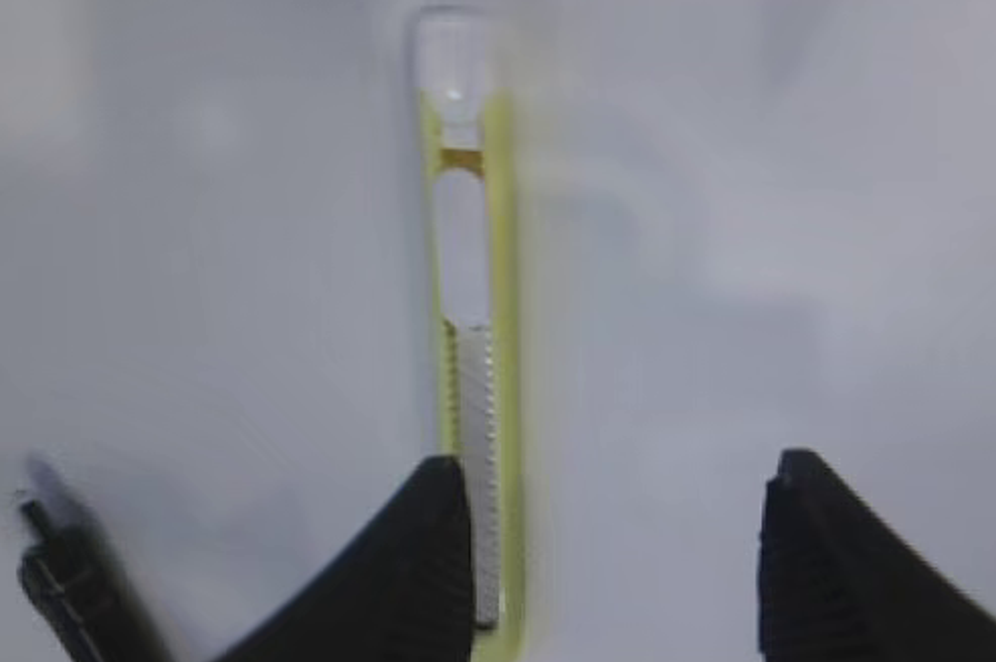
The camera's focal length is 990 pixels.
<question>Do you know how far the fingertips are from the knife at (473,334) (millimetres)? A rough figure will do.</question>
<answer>61 mm in a straight line.</answer>
